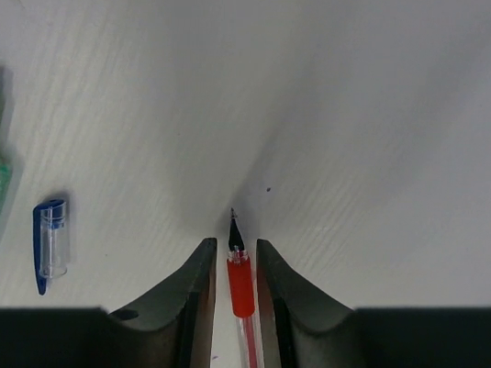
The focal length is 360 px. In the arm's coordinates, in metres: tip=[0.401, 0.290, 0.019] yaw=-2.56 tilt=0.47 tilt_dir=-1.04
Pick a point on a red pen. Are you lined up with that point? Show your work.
Red pen: pixel (239, 262)
Spot straight below the gripper: (235, 241)
Error right in the picture ≈ 0.001 m
Error up in the picture ≈ -0.009 m
Picture right, in the arm's axes = (cos(yaw), sin(yaw)) = (cos(-2.56), sin(-2.56)) = (-0.836, -0.549)
Picture up, in the arm's axes = (-sin(yaw), cos(yaw)) = (0.549, -0.836)
Move = error right · picture right + error up · picture up = 0.001 · (-0.836, -0.549) + (-0.009) · (0.549, -0.836) = (-0.006, 0.007) m
New position = tip + move = (0.401, 0.290) + (-0.006, 0.007) = (0.395, 0.297) m
Length of the move = √((-0.006)² + 0.007²) = 0.009 m
Lined up (within 0.02 m)? 0.009 < 0.02, so yes
